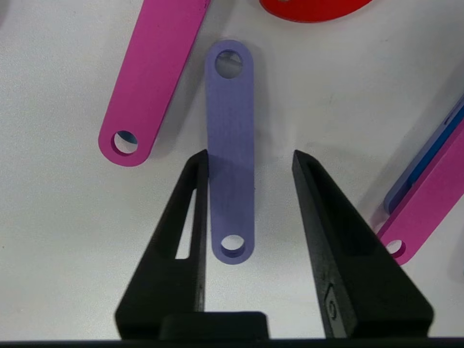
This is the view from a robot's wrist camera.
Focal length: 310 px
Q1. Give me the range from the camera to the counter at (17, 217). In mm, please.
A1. 134 millimeters

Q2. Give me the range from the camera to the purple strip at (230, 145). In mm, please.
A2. 119 millimeters

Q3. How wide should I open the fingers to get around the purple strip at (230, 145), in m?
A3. 0.018 meters

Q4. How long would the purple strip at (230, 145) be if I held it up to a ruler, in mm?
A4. 87 millimeters

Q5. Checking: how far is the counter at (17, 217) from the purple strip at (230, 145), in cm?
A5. 9.8 centimeters

